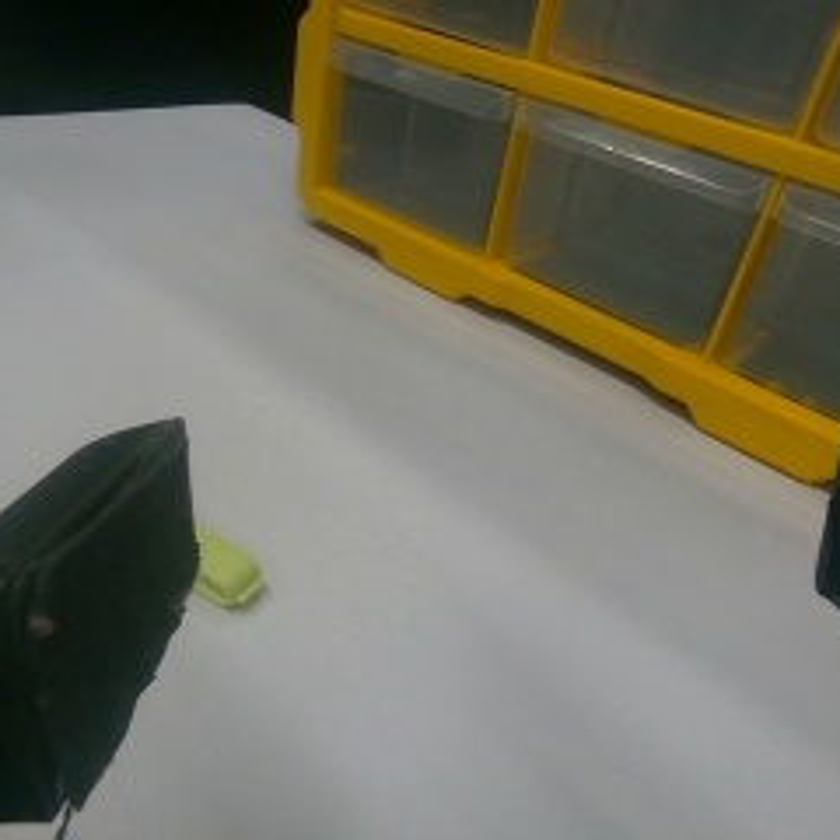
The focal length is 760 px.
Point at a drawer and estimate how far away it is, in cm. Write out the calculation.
Position in the image: (635, 218)
Edge pixels: (522, 192), (735, 263)
Size in pixels = sqrt((735 - 522)^2 + (263 - 192)^2) = 225 px
Physical size: about 10.4 cm
Distance from the camera = focal length * physical size / size in pixels = 760 * 10.4 / 225 = 35.1 cm
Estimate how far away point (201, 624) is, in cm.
20.4
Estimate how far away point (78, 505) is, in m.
0.072
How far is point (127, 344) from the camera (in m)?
0.314
